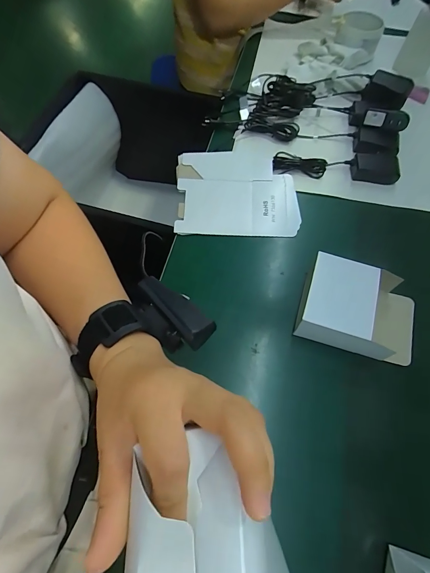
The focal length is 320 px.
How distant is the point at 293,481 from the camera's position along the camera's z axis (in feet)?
1.440

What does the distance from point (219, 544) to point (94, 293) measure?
7.79 inches

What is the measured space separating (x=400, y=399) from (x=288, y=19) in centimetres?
85.2

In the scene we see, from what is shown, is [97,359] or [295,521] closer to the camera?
[97,359]

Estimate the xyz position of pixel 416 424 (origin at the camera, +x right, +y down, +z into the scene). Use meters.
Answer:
(0.262, 0.180, 0.421)

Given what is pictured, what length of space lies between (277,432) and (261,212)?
0.328 m

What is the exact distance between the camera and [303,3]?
0.759 meters

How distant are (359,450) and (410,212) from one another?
0.365 meters

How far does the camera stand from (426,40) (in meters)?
0.628

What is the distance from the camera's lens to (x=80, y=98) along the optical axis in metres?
0.873

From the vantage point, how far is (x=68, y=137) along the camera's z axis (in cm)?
96.3

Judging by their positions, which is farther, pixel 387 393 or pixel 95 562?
pixel 387 393

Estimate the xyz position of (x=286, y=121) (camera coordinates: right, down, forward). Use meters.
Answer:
(0.132, -0.306, 0.597)

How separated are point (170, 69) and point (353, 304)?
1.088 metres

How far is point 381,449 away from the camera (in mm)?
429

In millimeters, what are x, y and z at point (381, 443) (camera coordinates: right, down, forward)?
(222, 209, 431)

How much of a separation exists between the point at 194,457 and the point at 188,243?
1.226ft

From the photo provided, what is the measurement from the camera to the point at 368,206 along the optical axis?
0.525 metres

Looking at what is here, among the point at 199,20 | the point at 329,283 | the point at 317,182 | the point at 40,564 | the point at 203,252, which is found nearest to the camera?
the point at 40,564

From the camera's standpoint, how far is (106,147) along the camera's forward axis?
98.4cm

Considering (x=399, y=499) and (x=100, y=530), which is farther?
(x=399, y=499)

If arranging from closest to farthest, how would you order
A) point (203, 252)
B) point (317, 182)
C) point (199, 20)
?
1. point (203, 252)
2. point (317, 182)
3. point (199, 20)

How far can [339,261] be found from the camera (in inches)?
16.44
